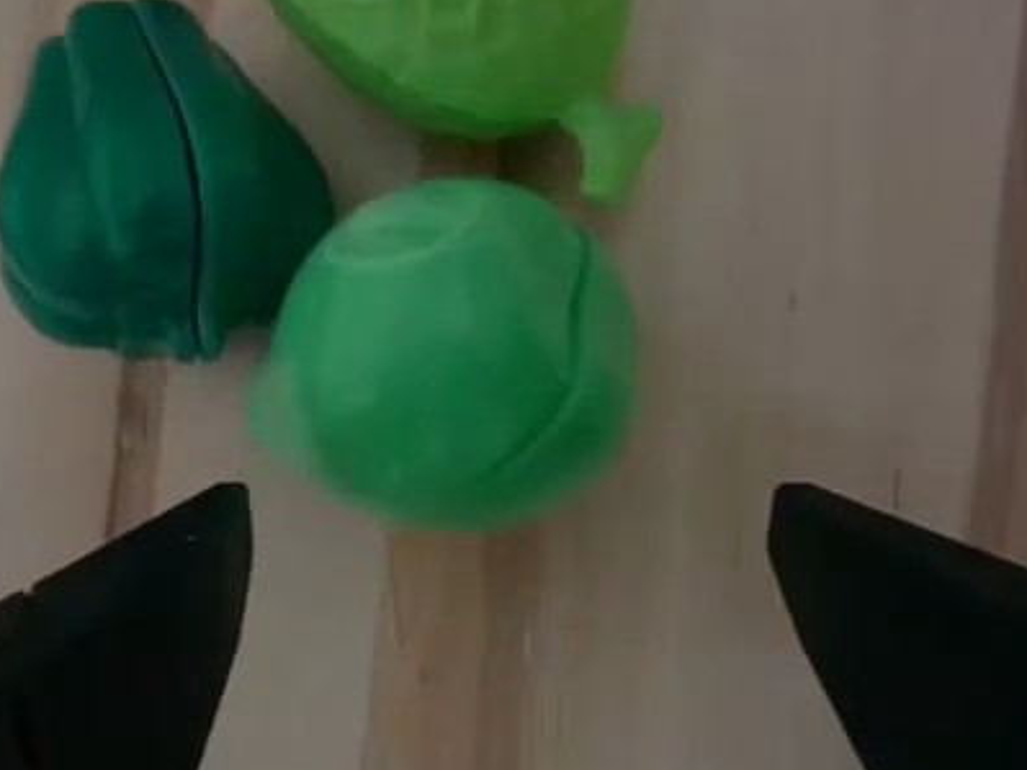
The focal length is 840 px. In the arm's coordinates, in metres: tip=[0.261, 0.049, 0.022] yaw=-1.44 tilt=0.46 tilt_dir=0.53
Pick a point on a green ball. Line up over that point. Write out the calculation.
Green ball: at (444, 387)
Where the gripper would land: (517, 530)
Offset right in the picture ~ -0.007 m
Offset up in the picture ~ 0.018 m
Picture right, in the arm's axes = (cos(yaw), sin(yaw)) = (cos(-1.44), sin(-1.44)) = (0.130, -0.991)
Picture up, in the arm's axes = (-sin(yaw), cos(yaw)) = (0.991, 0.130)
Move = offset right * picture right + offset up * picture up = -0.007 * (0.130, -0.991) + 0.018 * (0.991, 0.130) = (0.017, 0.009) m
Target = tip + move = (0.261, 0.049) + (0.017, 0.009) = (0.278, 0.058) m
Length of the move = sqrt(0.017**2 + 0.009**2) = 0.019 m
Already lined up (within 0.02 m)? 0.019 < 0.02, so yes
